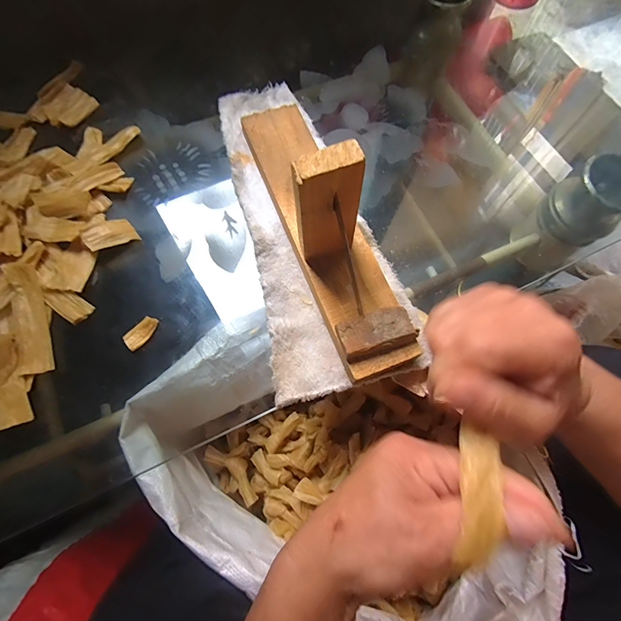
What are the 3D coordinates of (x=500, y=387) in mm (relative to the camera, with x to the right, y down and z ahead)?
(90, 36, 171)

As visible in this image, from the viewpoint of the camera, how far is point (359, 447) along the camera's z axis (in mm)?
367

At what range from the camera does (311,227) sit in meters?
0.26

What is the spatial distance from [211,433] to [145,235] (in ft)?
0.81

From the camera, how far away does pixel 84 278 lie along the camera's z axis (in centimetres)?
31.0

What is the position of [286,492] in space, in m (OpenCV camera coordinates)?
(-0.026, 0.194, 0.384)

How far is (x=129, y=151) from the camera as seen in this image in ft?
1.20

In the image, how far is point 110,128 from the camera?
0.38 metres

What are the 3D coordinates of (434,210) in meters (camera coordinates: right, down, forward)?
(0.302, -0.243, 0.876)

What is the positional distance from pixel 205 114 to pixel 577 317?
58.5 cm

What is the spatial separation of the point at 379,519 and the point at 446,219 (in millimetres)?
823

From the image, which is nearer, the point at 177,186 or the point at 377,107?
the point at 177,186

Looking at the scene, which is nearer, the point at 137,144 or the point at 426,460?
the point at 426,460

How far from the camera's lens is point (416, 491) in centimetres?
17.2

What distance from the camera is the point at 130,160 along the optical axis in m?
0.36

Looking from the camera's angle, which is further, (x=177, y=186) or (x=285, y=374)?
(x=177, y=186)

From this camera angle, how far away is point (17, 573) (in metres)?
0.33

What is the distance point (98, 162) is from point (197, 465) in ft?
1.12

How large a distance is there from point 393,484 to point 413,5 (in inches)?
23.02

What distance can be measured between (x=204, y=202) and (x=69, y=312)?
0.15 metres

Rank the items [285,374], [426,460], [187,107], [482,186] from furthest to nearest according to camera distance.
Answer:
[482,186], [187,107], [285,374], [426,460]

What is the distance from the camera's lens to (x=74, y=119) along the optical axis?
0.37m

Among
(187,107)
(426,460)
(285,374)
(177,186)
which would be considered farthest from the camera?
(187,107)
